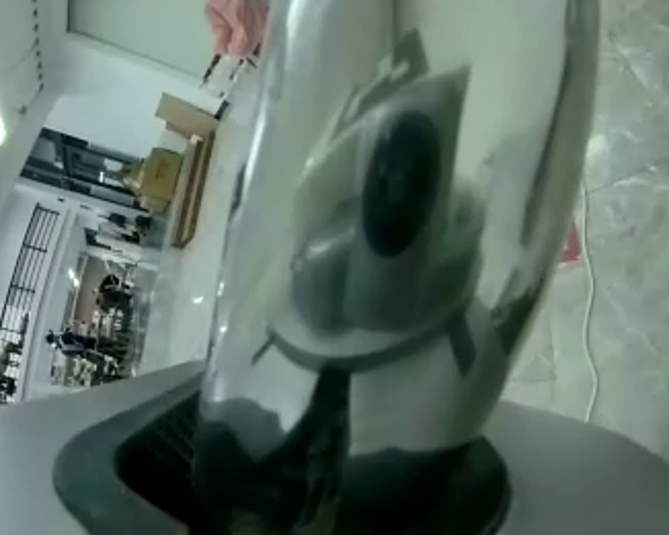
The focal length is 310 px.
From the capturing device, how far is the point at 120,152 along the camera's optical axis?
16.326 ft

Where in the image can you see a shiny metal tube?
(411, 76)

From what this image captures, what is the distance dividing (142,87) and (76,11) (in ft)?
4.719

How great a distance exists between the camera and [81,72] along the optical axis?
300.0cm

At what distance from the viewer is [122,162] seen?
223.70 inches

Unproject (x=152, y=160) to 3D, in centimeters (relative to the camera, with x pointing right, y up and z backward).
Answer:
(-310.4, 178.5, -453.6)

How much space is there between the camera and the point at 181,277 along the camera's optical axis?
3.900 meters

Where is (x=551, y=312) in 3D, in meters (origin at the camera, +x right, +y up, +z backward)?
(0.524, -0.121, -0.707)

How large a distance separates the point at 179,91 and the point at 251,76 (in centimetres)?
132.5

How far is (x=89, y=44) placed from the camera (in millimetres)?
2650

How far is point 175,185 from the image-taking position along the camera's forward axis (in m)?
4.709

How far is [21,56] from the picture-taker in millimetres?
2004

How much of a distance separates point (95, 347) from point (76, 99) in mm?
4630

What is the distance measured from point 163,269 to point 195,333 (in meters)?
1.716

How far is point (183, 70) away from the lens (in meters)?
3.454
